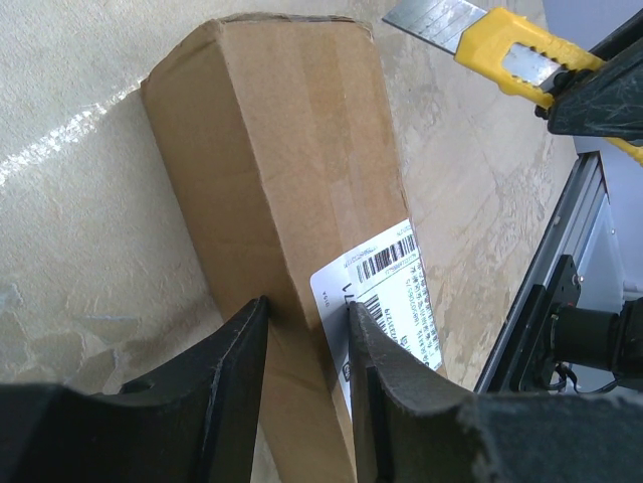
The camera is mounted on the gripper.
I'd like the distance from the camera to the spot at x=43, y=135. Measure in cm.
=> about 14.0 centimeters
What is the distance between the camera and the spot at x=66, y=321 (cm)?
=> about 14.6 centimeters
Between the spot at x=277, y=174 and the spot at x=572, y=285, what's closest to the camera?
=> the spot at x=277, y=174
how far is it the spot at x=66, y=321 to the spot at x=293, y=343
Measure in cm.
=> about 8.6 centimeters
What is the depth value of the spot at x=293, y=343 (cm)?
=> about 14.2 centimeters
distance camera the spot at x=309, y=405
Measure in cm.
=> about 15.2 centimeters
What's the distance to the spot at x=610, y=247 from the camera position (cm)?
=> about 63.0 centimeters
